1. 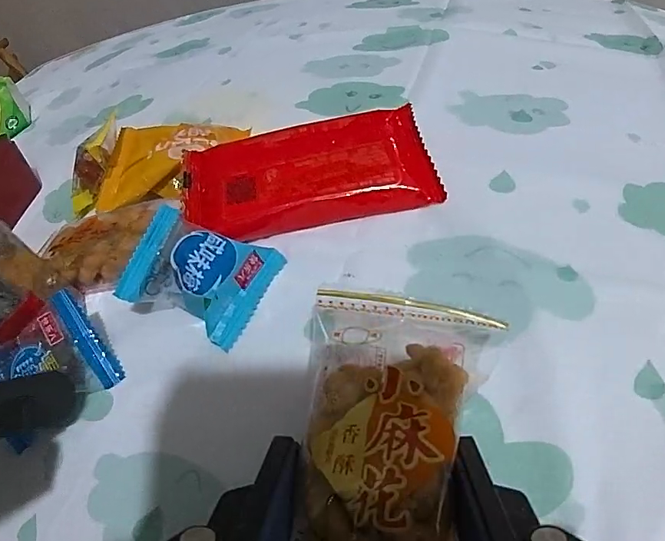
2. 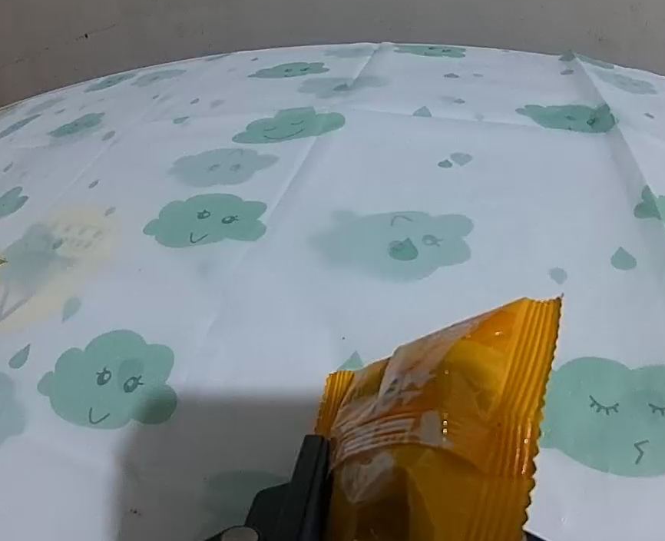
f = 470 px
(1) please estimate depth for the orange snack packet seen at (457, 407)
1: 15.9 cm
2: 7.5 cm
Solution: 2: 7.5 cm
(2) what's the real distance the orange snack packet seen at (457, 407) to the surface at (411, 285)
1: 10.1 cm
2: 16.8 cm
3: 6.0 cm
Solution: 1: 10.1 cm
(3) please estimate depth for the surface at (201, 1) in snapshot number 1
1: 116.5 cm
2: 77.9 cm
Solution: 1: 116.5 cm
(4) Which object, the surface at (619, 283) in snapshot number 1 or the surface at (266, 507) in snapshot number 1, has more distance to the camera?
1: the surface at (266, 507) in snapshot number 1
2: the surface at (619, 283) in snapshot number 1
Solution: 2: the surface at (619, 283) in snapshot number 1
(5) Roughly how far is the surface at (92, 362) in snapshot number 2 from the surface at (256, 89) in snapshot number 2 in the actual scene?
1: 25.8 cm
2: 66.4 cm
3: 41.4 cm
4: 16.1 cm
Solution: 1: 25.8 cm
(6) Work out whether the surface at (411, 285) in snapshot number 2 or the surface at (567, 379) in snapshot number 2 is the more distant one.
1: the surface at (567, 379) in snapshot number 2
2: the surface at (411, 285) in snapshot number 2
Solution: 2: the surface at (411, 285) in snapshot number 2
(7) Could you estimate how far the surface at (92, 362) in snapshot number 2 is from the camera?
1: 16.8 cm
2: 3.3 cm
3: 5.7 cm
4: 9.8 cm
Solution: 1: 16.8 cm
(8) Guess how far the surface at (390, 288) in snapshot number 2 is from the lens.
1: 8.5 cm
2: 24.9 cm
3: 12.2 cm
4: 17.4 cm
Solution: 4: 17.4 cm
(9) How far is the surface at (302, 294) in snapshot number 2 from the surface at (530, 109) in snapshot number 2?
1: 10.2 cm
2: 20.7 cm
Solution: 2: 20.7 cm
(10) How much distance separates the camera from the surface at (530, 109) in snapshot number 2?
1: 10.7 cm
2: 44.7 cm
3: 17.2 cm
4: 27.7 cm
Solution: 4: 27.7 cm
